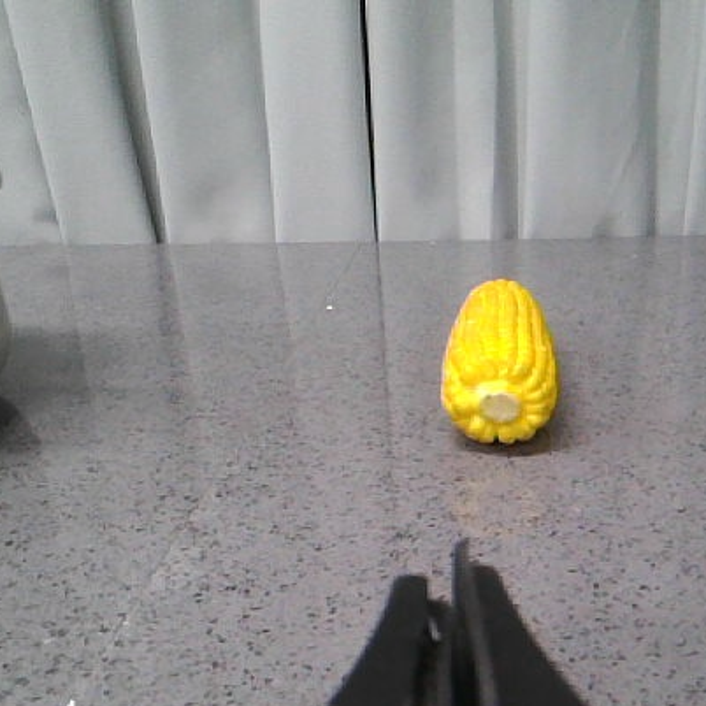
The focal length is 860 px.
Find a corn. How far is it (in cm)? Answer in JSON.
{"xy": [497, 373], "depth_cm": 36.2}
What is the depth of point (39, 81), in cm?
71.6
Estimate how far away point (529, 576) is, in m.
0.290
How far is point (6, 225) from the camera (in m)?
0.780
